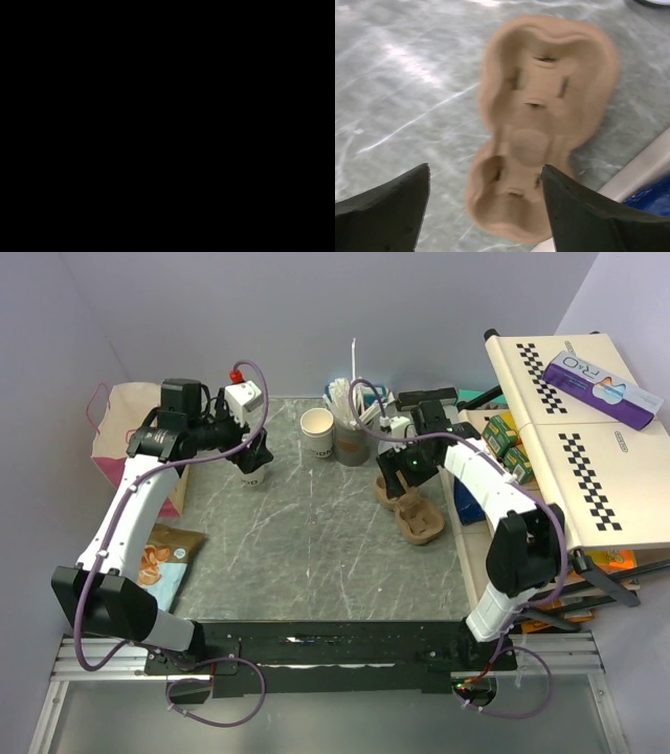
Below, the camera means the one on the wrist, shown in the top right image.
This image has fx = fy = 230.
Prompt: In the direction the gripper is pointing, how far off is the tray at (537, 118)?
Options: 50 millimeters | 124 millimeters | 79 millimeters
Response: 79 millimeters

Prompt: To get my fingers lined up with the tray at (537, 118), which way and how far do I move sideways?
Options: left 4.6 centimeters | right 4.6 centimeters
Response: right 4.6 centimeters

